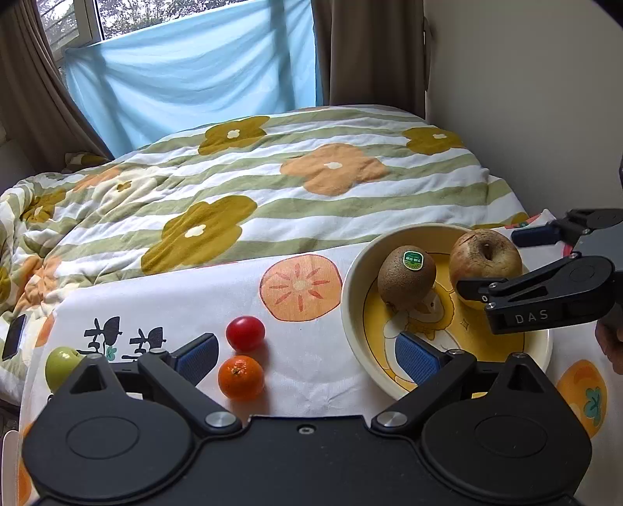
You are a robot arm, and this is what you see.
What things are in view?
A bed with a flowered cover, curtains, a blue cloth at the window, a printed tablecloth, several fruits, a plate and black grippers.
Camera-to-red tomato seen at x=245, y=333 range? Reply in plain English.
Along the camera's viewing axis, the red tomato seen at x=245, y=333 is 23.3 centimetres out.
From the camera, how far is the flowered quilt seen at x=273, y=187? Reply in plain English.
By my estimate, the flowered quilt seen at x=273, y=187 is 72.3 centimetres from the camera.
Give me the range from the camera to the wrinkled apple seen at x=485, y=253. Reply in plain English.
Looking through the camera, the wrinkled apple seen at x=485, y=253 is about 21.3 centimetres away.
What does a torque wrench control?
How tightly a bolt is turned
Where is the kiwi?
In the yellow and cream dish
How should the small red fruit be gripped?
Close the jaws slowly and squeeze only lightly, since its smooth skin could slip or split.
